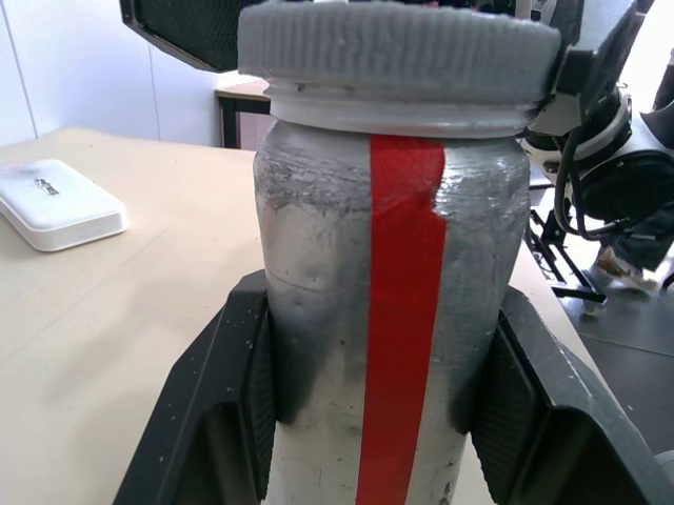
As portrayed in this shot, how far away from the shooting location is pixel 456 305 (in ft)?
0.200

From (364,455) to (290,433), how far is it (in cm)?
1.5

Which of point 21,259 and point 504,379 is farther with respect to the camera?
point 21,259

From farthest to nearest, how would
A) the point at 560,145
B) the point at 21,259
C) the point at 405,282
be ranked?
the point at 21,259
the point at 560,145
the point at 405,282

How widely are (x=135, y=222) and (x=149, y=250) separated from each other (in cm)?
7.7

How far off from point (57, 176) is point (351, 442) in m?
0.567

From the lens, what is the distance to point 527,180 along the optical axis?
0.064 m

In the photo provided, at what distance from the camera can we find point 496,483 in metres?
0.069

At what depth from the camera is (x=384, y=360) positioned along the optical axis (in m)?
0.063

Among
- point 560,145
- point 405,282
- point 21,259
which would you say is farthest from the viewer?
point 21,259

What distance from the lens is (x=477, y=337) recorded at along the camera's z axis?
0.066 m

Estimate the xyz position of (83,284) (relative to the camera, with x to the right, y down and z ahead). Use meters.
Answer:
(-0.217, 0.026, 0.354)

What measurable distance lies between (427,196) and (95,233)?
435 millimetres

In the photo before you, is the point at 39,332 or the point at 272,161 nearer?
the point at 272,161

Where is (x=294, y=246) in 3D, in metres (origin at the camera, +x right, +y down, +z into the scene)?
(-0.006, -0.001, 0.062)

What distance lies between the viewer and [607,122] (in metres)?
0.263

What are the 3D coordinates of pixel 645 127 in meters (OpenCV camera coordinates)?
(0.211, -0.087, 0.280)

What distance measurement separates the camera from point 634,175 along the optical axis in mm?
279

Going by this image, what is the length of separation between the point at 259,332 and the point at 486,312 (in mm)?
36

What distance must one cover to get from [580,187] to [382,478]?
290 millimetres

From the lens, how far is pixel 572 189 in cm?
29.7

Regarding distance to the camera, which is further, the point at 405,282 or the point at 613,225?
the point at 613,225

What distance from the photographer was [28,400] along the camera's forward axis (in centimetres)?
24.5
